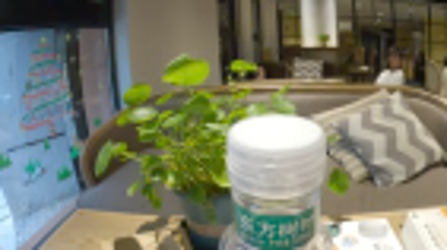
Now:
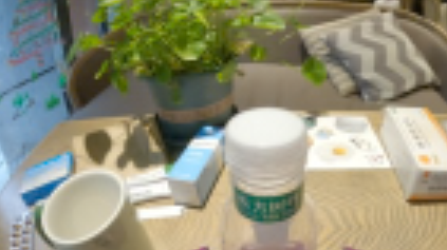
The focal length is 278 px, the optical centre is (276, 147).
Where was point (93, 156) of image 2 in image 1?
out of view
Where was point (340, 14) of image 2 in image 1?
[350, 97]
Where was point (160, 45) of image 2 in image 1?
[194, 166]
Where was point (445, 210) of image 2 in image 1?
out of view
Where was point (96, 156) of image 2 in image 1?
out of view
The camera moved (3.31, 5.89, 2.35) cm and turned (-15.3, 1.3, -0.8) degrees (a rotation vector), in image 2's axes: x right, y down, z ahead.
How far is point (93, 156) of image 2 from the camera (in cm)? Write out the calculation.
Same point in image 1: out of view, so can't triangulate
Estimated depth ≈ 34.0 cm
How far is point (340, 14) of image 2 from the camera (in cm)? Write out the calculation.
Same point in image 1: (350, 97)
Lens distortion: too large to triangulate
Estimated depth ≈ 122.6 cm
